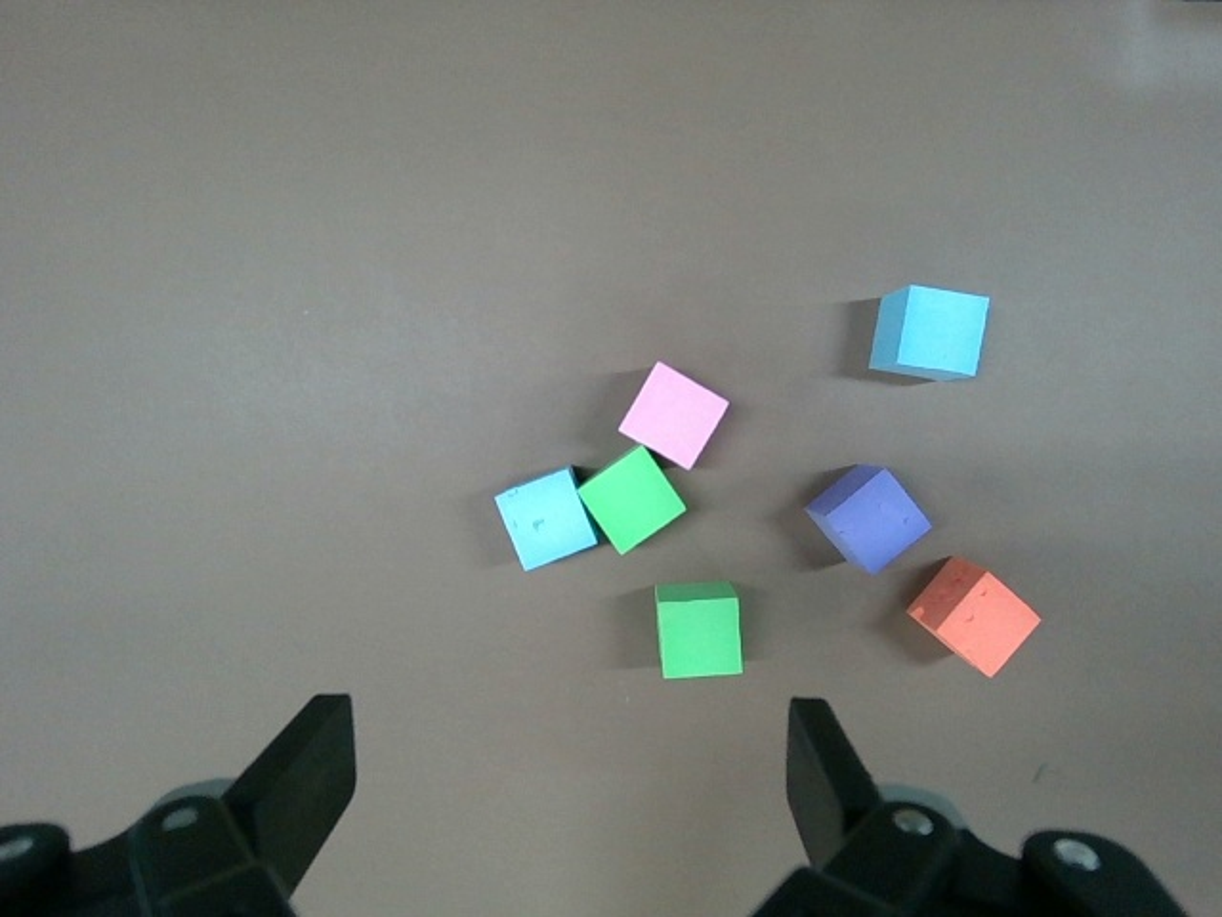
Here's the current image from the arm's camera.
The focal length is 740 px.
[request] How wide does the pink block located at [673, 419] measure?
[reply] The pink block located at [673, 419]: about 0.061 m.
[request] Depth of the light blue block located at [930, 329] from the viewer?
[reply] It's about 0.554 m away.
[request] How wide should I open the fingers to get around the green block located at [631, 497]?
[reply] Approximately 0.062 m.
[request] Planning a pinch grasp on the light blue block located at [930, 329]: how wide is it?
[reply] 0.077 m
